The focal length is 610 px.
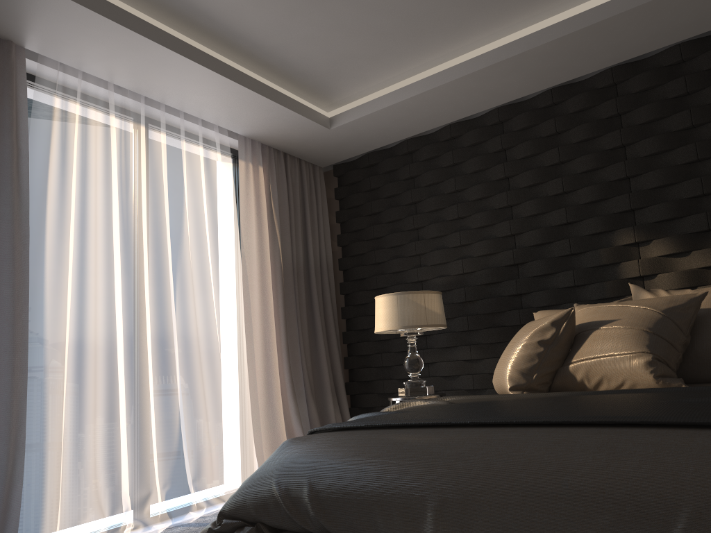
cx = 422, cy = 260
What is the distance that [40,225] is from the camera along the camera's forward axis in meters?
3.02

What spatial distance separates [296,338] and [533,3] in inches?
108

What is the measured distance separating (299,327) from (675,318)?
279 cm

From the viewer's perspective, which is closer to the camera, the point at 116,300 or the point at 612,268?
the point at 116,300

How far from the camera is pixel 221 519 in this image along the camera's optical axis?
2.15 metres

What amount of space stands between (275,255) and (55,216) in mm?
1562

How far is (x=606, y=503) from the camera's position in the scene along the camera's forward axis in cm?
138

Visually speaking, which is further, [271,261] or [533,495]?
[271,261]

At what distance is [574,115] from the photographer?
3879mm

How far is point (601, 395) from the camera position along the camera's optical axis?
2.20 meters

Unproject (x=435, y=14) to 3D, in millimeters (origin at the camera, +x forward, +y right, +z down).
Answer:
(3361, 69, -1351)

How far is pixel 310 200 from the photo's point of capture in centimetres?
502

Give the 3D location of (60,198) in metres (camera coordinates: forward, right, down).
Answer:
(3.13, -1.86, -0.32)

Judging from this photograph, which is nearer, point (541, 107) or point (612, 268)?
point (612, 268)

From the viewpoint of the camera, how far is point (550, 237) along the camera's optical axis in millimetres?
3888

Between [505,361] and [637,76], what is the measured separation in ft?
6.53

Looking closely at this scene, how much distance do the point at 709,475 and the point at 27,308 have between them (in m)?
2.91

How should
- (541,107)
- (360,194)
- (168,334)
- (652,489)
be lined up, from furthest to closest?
(360,194) → (541,107) → (168,334) → (652,489)

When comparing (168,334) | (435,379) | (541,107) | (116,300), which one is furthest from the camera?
(435,379)

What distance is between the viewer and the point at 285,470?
2.05 m

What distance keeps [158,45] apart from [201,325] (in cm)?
168

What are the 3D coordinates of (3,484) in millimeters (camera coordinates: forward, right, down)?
(2593, -1779, 950)

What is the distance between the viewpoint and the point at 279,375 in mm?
4328
